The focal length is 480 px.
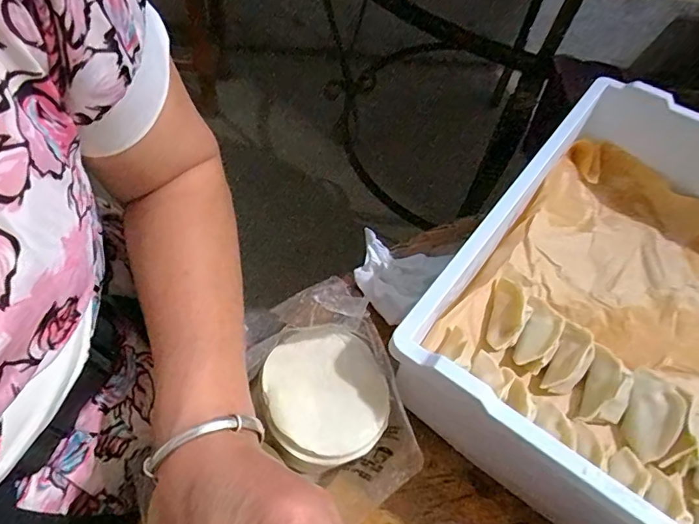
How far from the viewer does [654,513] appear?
24.7 centimetres

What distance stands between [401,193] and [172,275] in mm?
845

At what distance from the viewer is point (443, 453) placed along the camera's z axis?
1.168 ft

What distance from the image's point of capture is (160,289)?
0.883 feet

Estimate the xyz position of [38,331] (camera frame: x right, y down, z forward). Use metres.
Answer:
(-0.132, 0.029, 0.194)

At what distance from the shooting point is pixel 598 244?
48.6cm

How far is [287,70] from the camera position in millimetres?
1280

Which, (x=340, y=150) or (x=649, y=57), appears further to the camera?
(x=340, y=150)

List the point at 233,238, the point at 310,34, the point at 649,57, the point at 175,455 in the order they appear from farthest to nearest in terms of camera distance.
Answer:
the point at 310,34 > the point at 649,57 > the point at 233,238 > the point at 175,455

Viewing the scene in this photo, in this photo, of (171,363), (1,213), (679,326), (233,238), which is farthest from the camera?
(679,326)

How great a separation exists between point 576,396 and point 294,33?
1.156 meters

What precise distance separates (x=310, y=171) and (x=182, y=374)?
1.123 meters

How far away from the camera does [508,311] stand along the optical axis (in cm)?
41.0

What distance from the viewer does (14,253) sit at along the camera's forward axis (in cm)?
17.0

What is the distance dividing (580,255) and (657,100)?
153 millimetres

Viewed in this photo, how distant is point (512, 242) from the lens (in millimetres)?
416

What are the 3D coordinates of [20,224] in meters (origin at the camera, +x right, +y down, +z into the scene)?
(-0.122, -0.014, 0.169)

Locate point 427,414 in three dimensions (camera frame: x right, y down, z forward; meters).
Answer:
(0.053, 0.106, 0.336)

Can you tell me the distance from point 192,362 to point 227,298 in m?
0.051

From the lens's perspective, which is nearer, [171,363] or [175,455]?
[175,455]

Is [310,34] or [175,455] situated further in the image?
[310,34]

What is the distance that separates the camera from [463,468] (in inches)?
13.93

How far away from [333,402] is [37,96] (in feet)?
0.762
